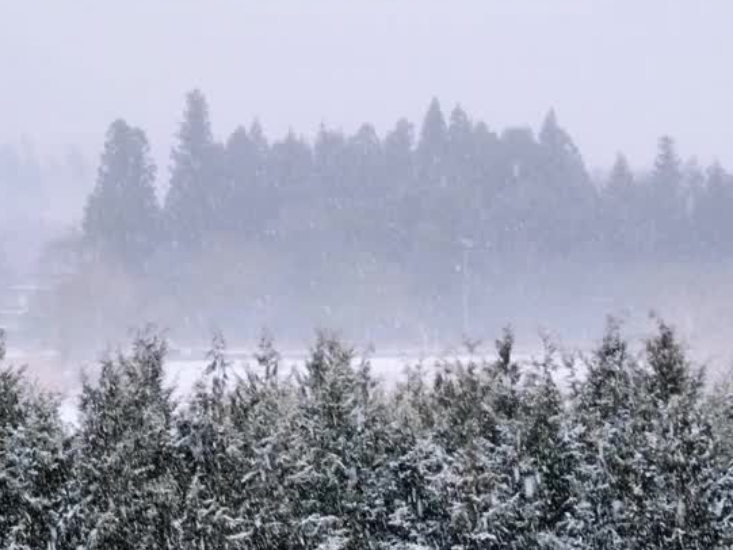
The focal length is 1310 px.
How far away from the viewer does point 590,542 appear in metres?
26.4

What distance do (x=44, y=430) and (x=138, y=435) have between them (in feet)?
6.58

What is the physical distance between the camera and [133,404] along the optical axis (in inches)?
1064

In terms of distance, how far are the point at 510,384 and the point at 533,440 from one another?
1830 millimetres

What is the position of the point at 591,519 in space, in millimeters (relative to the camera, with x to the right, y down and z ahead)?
(4366, 4791, 26639)

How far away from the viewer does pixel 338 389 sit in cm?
2744

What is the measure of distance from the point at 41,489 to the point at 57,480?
37 cm

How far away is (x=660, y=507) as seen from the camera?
2627cm

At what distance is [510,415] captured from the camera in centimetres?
2850

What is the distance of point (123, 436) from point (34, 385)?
323cm

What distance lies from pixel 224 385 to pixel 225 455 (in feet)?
8.34

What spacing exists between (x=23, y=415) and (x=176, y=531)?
14.3 feet

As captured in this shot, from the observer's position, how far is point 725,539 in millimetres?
26193

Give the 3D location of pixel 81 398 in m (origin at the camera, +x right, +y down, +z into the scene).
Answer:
(-5.95, 2.61, 27.11)

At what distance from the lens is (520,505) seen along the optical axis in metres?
26.1

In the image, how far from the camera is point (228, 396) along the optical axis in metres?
28.4

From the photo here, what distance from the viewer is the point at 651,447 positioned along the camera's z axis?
88.4 feet

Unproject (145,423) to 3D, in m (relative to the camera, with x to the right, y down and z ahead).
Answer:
(-4.56, 3.07, 26.86)
